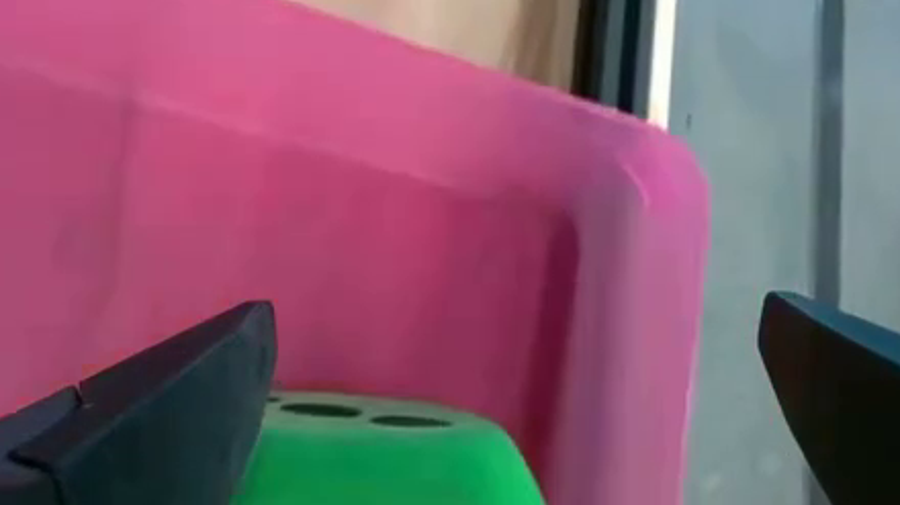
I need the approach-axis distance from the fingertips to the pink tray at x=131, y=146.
80 millimetres

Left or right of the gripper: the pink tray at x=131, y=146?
left

